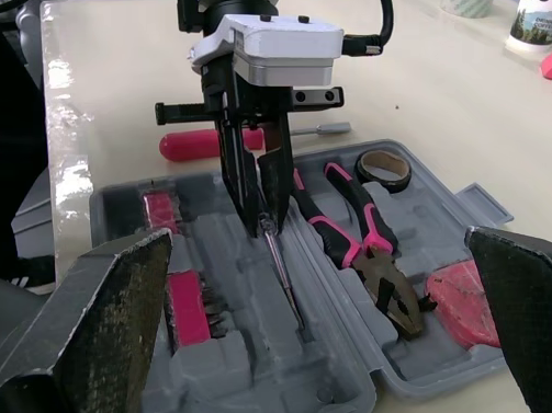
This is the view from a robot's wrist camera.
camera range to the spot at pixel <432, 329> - 23.8 cm.
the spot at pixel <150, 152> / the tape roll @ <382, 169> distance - 19.8 cm.
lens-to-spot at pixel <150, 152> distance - 37.6 cm.
